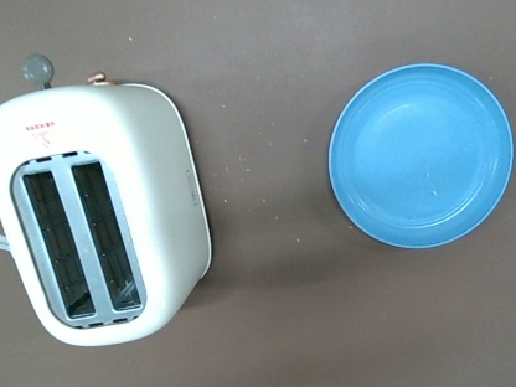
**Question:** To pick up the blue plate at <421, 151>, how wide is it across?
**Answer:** 19.8cm

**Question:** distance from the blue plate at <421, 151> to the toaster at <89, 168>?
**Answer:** 33.7cm

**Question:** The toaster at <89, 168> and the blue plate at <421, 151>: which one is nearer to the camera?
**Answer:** the toaster

